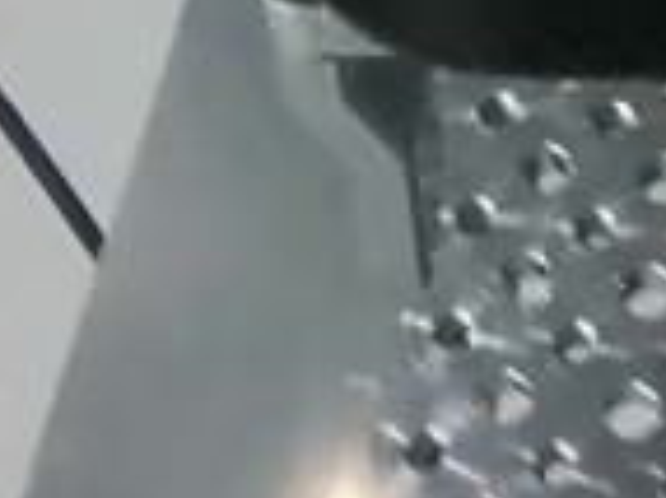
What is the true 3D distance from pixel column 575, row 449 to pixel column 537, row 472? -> 0.007 metres
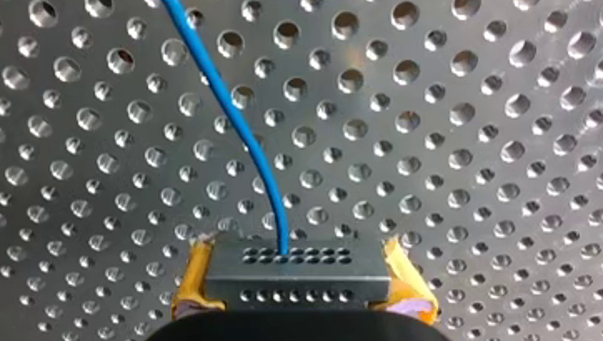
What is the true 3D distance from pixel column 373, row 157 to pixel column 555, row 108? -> 0.069 metres
